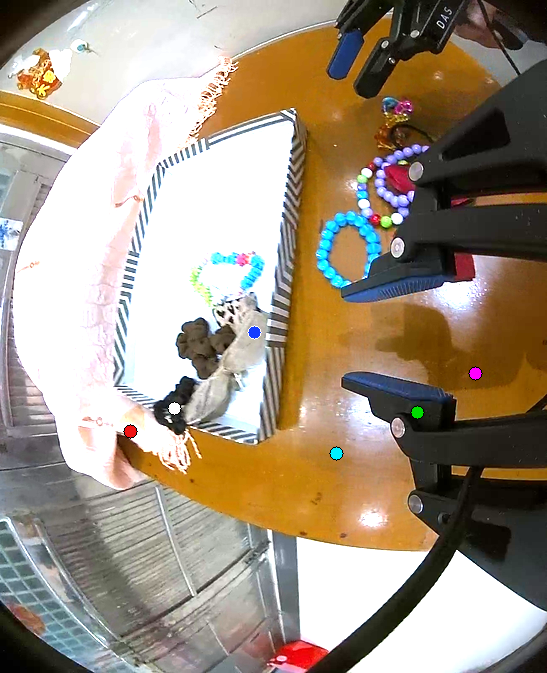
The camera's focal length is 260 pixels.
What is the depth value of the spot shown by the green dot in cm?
7 centimetres

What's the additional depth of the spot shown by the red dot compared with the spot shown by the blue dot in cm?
6 centimetres

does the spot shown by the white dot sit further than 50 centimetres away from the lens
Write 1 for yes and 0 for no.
0

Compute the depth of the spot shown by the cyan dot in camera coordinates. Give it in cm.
19 centimetres

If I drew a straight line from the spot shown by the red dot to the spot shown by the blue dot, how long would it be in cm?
20 centimetres

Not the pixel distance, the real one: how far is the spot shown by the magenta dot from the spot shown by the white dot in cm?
24 centimetres

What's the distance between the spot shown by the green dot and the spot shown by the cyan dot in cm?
14 centimetres

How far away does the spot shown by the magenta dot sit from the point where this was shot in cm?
15 centimetres

